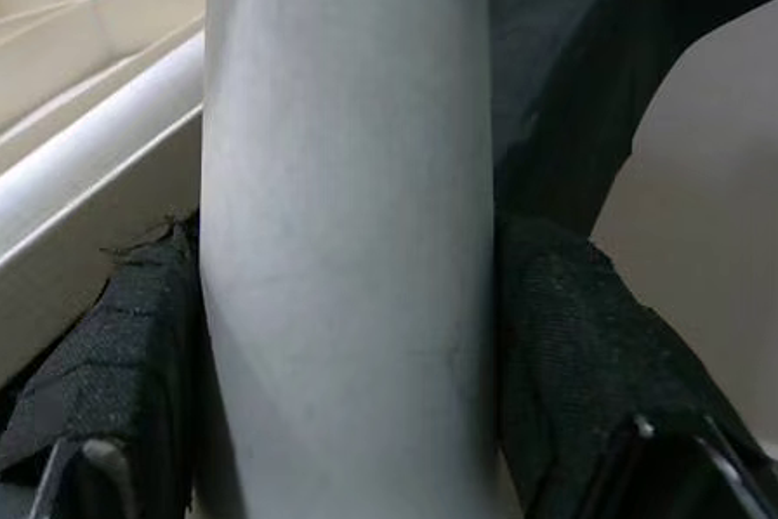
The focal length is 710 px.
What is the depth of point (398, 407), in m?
0.075
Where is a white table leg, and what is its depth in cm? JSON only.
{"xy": [344, 216], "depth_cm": 7.7}
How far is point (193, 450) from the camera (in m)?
0.082
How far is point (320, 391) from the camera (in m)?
0.075
